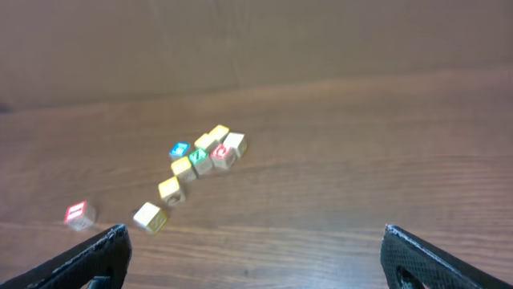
my fingertips and the green-faced cube near column 200, row 160, less than 30 inches apart?
[A] Yes [B] No
[A]
Please estimate the fingertips' distance from the yellow-faced cube near column 150, row 217.
[A] 12.8 inches [B] 6.0 inches
[A]
